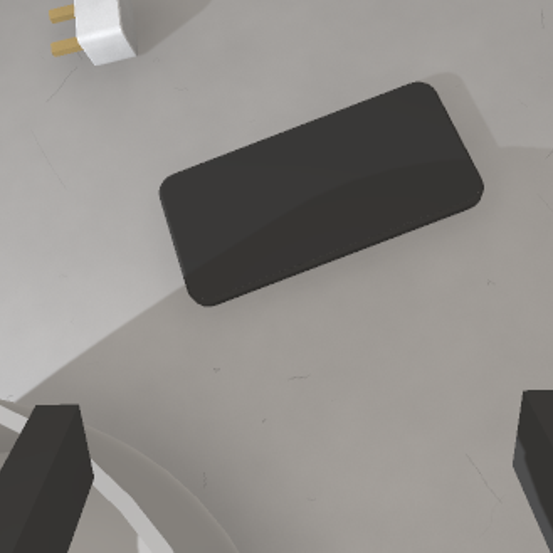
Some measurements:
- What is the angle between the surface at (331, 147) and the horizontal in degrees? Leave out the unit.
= 0
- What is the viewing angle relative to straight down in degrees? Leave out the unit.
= 18
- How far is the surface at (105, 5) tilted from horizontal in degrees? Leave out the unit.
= 0
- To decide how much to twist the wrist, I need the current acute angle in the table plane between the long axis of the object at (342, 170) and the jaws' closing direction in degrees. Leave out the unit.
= 18
